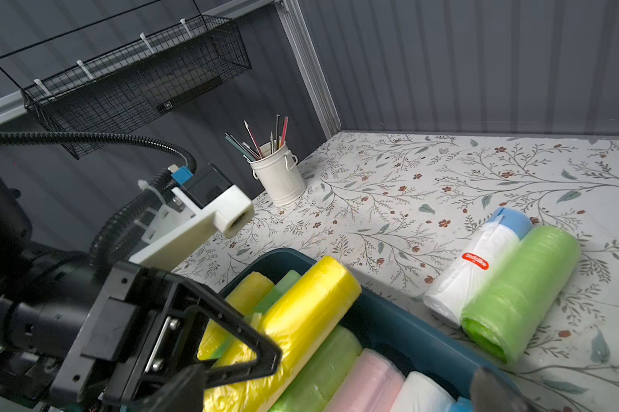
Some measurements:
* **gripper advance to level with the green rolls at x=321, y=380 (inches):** 4.0
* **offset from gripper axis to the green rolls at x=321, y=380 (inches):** 0.7 left, 5.5 down
